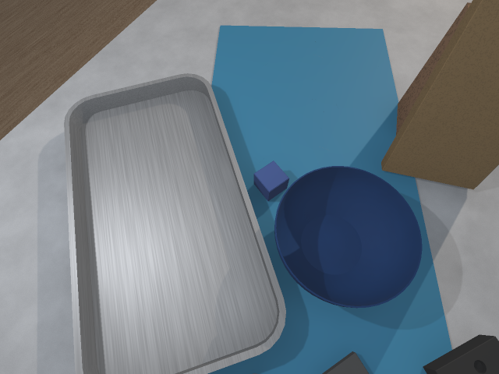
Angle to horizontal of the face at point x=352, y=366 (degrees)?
0
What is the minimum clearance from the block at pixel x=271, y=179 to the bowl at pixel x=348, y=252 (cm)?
2.1
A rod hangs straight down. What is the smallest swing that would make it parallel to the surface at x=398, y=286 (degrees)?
7
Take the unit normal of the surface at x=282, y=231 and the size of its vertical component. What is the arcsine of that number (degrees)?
31
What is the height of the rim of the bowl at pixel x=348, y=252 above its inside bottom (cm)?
6.0
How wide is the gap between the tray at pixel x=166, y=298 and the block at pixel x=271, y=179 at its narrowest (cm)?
1.5
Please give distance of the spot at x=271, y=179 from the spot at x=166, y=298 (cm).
17.5
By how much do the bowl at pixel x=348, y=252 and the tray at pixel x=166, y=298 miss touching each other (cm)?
1.2
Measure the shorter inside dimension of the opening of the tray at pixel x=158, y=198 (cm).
18.6
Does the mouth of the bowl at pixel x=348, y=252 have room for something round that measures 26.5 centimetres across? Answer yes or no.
no
